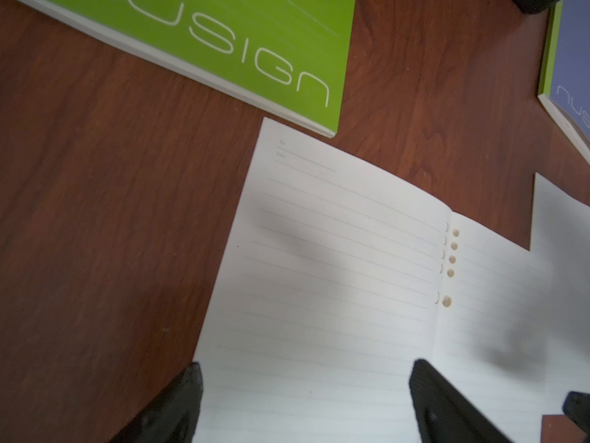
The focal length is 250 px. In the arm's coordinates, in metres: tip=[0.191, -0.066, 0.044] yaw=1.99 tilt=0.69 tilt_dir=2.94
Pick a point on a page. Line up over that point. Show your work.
Page: at (318, 328)
Where the gripper would land: (281, 335)
Error right in the image ≈ 0.021 m
Error up in the image ≈ 0.000 m
Image right, in the arm's axes = (cos(yaw), sin(yaw)) = (cos(1.99), sin(1.99)) = (-0.407, 0.913)
Image up, in the arm's axes = (-sin(yaw), cos(yaw)) = (-0.913, -0.407)
Move = error right × image right + error up × image up = 0.021 × (-0.407, 0.913) + 0.000 × (-0.913, -0.407) = (-0.009, 0.019) m
Goal = tip + move = (0.191, -0.066) + (-0.009, 0.019) = (0.182, -0.047) m
Length of the move = √((-0.009)² + 0.019²) = 0.021 m
Already lined up (within 0.02 m)? 0.021 ≥ 0.02, so no
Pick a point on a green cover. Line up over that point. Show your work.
Green cover: at (296, 33)
Where the gripper would land: (281, 335)
Error right in the image ≈ 0.007 m
Error up in the image ≈ 0.153 m
Image right, in the arm's axes = (cos(yaw), sin(yaw)) = (cos(1.99), sin(1.99)) = (-0.407, 0.913)
Image up, in the arm's axes = (-sin(yaw), cos(yaw)) = (-0.913, -0.407)
Move = error right × image right + error up × image up = 0.007 × (-0.407, 0.913) + 0.153 × (-0.913, -0.407) = (-0.143, -0.056) m
Goal = tip + move = (0.191, -0.066) + (-0.143, -0.056) = (0.048, -0.122) m
Length of the move = √((-0.143)² + (-0.056)²) = 0.154 m
Already lined up (within 0.02 m)? 0.154 ≥ 0.02, so no
